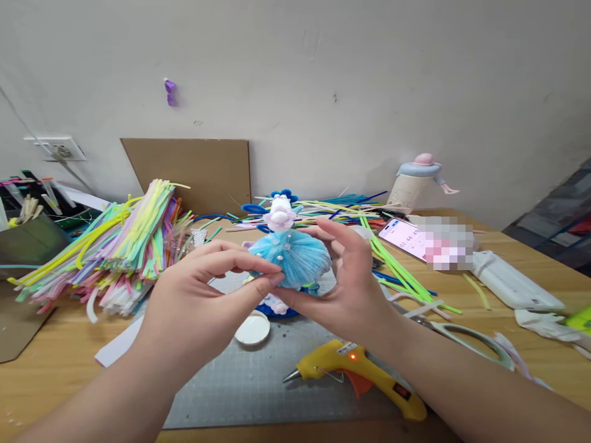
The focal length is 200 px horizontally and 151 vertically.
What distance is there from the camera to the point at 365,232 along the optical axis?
0.488 meters

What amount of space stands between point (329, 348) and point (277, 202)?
0.267 metres

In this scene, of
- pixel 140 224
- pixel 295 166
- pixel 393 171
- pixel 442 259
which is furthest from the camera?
pixel 393 171

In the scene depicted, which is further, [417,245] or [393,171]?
[393,171]

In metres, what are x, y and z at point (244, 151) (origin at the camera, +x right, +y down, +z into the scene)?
(-0.125, -0.226, 0.464)

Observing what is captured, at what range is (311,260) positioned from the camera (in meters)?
0.168

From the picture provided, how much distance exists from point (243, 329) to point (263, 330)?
0.099ft

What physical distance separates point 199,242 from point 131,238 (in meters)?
0.148

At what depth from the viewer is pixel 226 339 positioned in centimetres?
11.5

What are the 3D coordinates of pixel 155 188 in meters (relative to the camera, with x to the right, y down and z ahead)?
(-0.344, -0.107, 0.437)

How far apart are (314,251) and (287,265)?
0.029 meters

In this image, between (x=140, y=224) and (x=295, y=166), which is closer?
(x=140, y=224)

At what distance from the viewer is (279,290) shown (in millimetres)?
173

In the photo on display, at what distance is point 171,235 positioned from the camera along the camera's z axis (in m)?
0.411

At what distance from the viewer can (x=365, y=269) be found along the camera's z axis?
0.514 ft

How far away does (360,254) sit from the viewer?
0.495ft

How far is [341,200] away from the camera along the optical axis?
60.8 centimetres

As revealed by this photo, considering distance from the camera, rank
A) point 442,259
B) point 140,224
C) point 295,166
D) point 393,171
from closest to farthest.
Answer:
point 140,224, point 442,259, point 295,166, point 393,171

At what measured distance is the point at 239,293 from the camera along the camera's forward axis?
132 millimetres

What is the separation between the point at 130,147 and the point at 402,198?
0.719 meters

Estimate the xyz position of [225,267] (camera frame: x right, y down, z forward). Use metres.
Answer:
(-0.051, 0.045, 0.136)

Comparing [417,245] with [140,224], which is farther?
[417,245]

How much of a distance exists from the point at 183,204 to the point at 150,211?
0.155 metres
